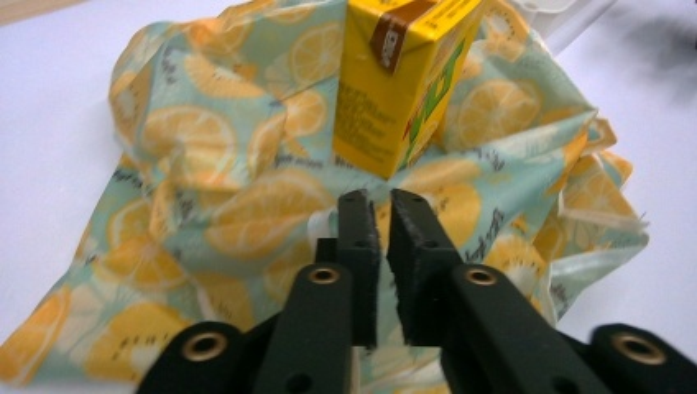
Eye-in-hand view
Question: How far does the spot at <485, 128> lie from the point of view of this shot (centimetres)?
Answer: 20.6 cm.

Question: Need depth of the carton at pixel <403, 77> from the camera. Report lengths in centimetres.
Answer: 14.9 cm.

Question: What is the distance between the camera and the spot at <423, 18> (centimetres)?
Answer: 13.9 cm.

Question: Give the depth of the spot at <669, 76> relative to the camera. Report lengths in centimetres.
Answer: 34.2 cm.

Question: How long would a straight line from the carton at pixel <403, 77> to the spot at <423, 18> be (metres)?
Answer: 0.023 m.

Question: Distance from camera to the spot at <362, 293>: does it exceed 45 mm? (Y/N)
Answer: Y.

